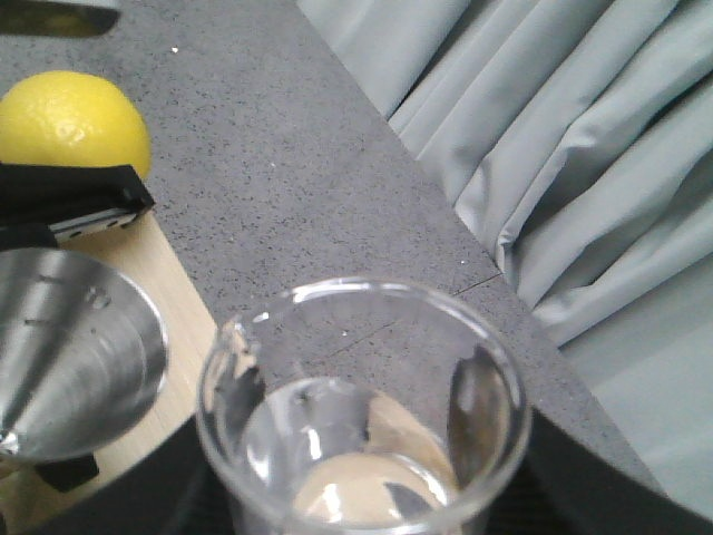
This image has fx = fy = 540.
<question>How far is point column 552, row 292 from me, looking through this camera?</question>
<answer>51.1 centimeters</answer>
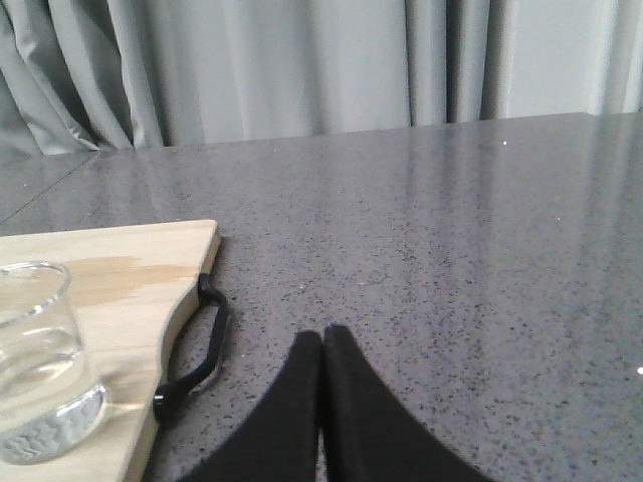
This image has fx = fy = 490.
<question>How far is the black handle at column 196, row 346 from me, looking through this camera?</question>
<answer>26.8 centimeters</answer>
